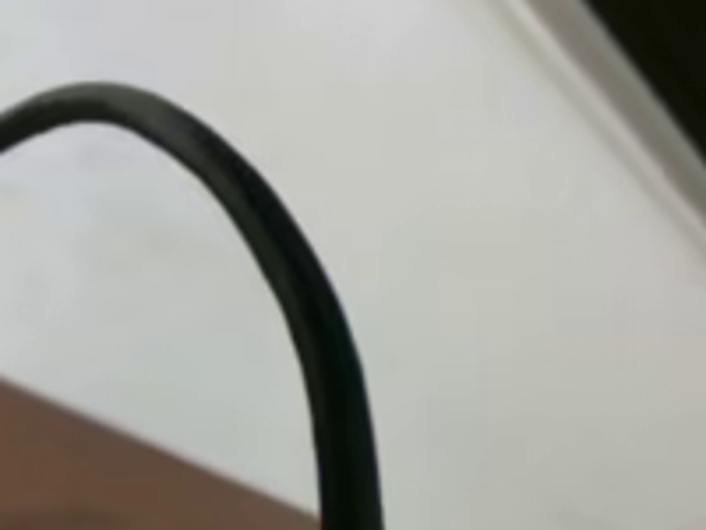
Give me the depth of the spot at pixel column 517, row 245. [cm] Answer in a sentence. Seen from the camera, the spot at pixel column 517, row 245 lies at a depth of 68.8 cm.
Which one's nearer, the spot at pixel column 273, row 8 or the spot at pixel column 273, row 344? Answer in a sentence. Looking at the spot at pixel column 273, row 8 and the spot at pixel column 273, row 344, the camera sits closer to the spot at pixel column 273, row 8.
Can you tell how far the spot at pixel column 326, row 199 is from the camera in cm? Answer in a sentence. Seen from the camera, the spot at pixel column 326, row 199 lies at a depth of 62.3 cm.
